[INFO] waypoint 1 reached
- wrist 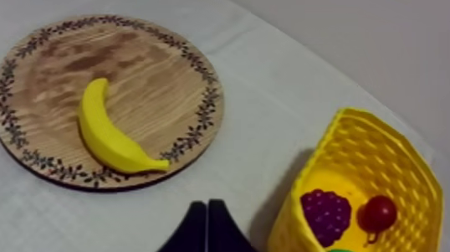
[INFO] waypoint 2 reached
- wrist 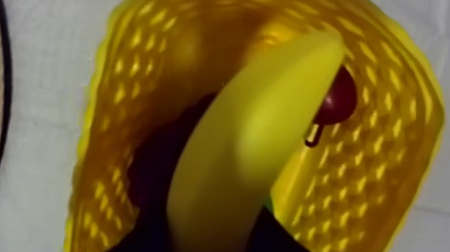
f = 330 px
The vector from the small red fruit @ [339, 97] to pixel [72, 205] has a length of 165mm.
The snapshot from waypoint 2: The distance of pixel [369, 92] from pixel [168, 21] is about 137mm.
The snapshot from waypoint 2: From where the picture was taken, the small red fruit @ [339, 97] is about 198mm away.
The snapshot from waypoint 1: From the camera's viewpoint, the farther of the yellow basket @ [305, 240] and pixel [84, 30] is pixel [84, 30].
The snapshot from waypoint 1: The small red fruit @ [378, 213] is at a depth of 359mm.
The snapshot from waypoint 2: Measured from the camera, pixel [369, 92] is 204mm away.
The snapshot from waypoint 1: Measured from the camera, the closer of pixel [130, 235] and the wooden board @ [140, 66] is pixel [130, 235].
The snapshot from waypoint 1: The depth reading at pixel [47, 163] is 290mm.
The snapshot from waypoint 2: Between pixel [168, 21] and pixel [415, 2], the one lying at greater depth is pixel [415, 2].
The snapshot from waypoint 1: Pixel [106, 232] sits 280mm from the camera.
